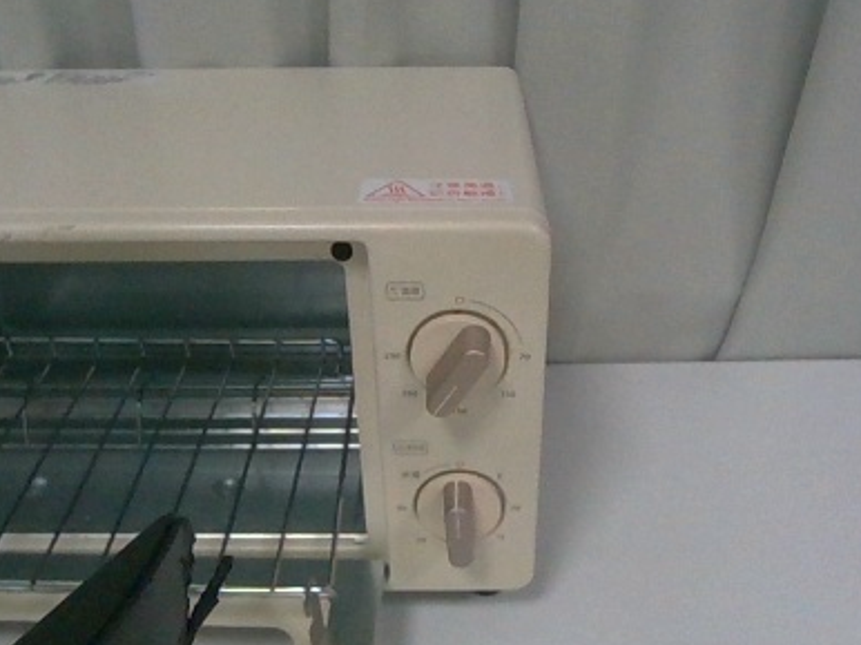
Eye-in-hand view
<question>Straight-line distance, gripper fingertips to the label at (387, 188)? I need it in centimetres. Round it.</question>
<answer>24 centimetres</answer>
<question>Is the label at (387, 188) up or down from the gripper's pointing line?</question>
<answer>down</answer>
